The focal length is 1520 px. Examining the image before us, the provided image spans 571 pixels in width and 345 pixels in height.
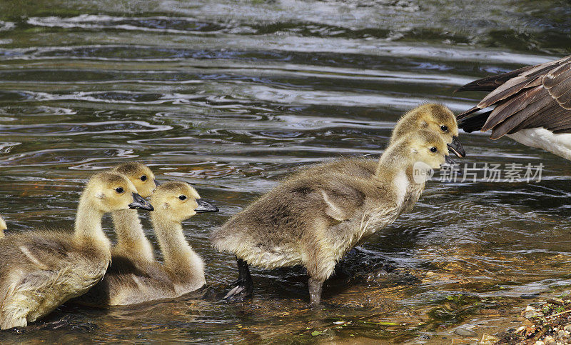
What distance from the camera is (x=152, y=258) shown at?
1287cm

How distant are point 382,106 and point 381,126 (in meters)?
1.53

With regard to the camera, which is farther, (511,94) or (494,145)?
(494,145)

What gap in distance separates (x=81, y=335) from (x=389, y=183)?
3.31 m

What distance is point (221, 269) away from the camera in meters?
13.7

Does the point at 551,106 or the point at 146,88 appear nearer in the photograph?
the point at 551,106

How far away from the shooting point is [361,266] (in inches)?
540

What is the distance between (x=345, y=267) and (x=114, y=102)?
1027 centimetres

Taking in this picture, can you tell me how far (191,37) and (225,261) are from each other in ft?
52.6

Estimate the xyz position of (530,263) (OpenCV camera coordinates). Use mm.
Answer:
(2187, 815, 13586)

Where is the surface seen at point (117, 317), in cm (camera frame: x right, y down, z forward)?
(-128, 110, 1155)

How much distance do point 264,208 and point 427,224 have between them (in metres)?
3.59

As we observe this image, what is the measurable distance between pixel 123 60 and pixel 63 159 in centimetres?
853

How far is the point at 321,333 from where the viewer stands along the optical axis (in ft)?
35.1

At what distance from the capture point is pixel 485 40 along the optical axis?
29.6 m

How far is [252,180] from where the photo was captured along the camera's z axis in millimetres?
17719

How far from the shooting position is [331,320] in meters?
11.2

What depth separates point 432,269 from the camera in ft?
43.9

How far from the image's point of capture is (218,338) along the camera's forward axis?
1064 centimetres

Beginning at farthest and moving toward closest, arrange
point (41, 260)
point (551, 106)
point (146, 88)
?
1. point (146, 88)
2. point (551, 106)
3. point (41, 260)

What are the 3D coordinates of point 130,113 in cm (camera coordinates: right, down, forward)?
(-228, -87, 2247)

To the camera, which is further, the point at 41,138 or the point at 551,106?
the point at 41,138

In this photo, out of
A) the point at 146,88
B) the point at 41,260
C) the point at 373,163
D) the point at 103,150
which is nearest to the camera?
the point at 41,260
